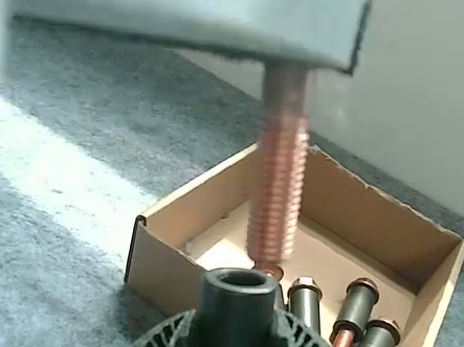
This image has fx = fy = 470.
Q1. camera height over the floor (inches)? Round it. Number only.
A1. 8

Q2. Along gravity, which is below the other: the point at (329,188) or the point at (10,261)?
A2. point at (10,261)

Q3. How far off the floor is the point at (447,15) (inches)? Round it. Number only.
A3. 6

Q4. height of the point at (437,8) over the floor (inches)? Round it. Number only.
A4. 6

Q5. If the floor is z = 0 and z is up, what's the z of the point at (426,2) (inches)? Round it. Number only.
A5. 6

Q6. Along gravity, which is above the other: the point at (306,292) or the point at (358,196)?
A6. point at (358,196)

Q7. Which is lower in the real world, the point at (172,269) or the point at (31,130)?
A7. point at (31,130)

